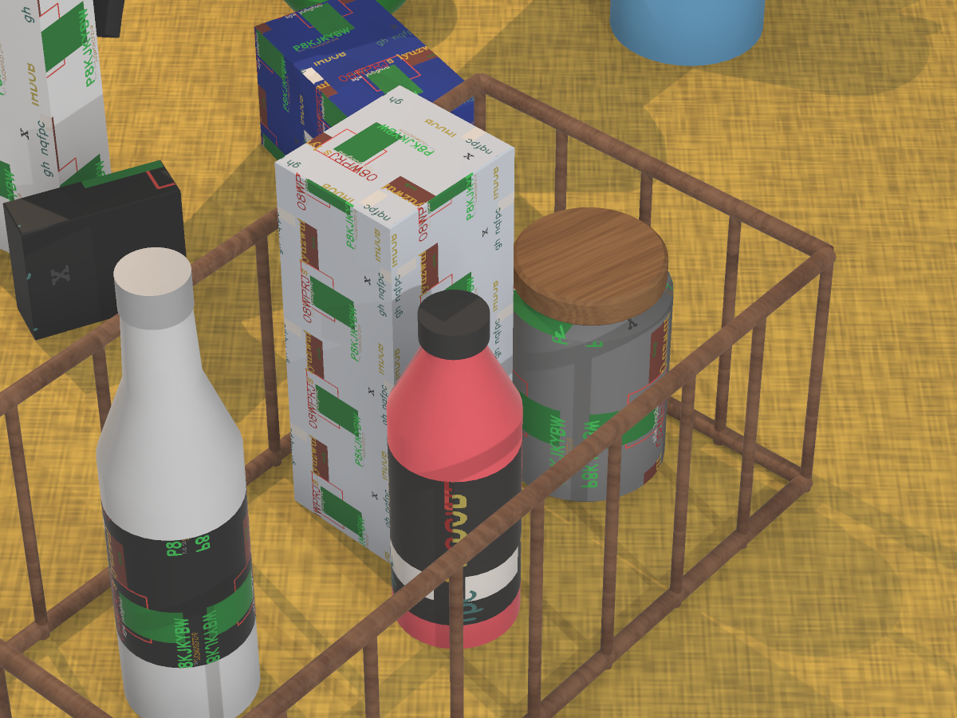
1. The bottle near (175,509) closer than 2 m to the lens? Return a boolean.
true
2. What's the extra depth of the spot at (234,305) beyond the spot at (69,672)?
The gap is 0.19 m.
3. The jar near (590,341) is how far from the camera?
The jar near (590,341) sits about 1.27 m away.
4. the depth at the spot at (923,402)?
1.39 m.
